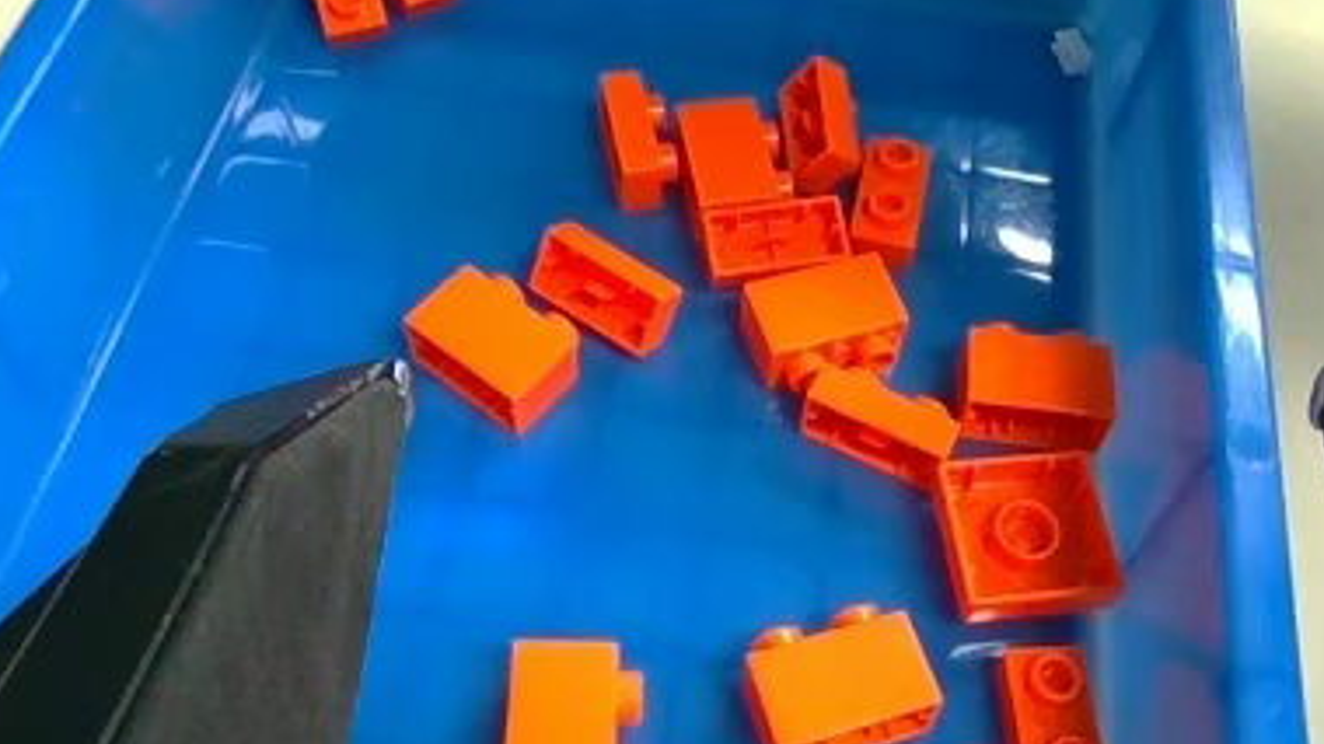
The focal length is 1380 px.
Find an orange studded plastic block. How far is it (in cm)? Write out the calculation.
Pixel: (1018, 518)
Edges: (1021, 454), (1039, 617)
Span in pixels = √((1039 − 1021)² + (617 − 454)²) = 164 px
True span ≈ 3.1 cm
Distance = focal length × true span / span in pixels = 1380 × 3.1 / 164 = 26.1 cm
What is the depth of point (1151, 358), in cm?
25.1
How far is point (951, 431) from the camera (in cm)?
25.9
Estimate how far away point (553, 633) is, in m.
0.243
